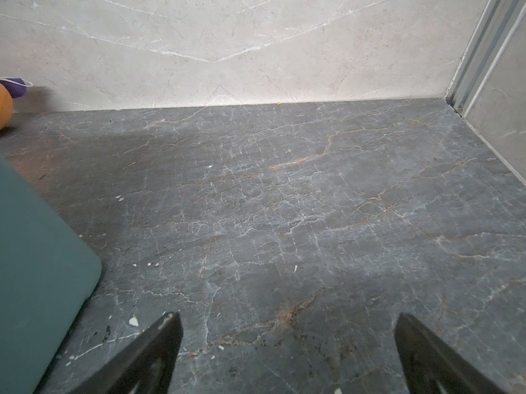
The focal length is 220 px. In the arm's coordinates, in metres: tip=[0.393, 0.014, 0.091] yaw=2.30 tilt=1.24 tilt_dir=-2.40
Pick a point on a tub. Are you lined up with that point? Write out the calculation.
Tub: at (29, 255)
Going straight down, the gripper lands at: (295, 363)
Error right in the picture ≈ -0.172 m
Error up in the picture ≈ 0.043 m
Picture right, in the arm's axes = (cos(yaw), sin(yaw)) = (cos(2.30), sin(2.30)) = (-0.666, 0.746)
Picture up, in the arm's axes = (-sin(yaw), cos(yaw)) = (-0.746, -0.666)
Move = error right × picture right + error up × picture up = -0.172 × (-0.666, 0.746) + 0.043 × (-0.746, -0.666) = (0.082, -0.157) m
Target = tip + move = (0.393, 0.014) + (0.082, -0.157) = (0.475, -0.143) m
Distance to move = √(0.082² + (-0.157)²) = 0.177 m
Lined up (within 0.02 m)? 0.177 ≥ 0.02, so no
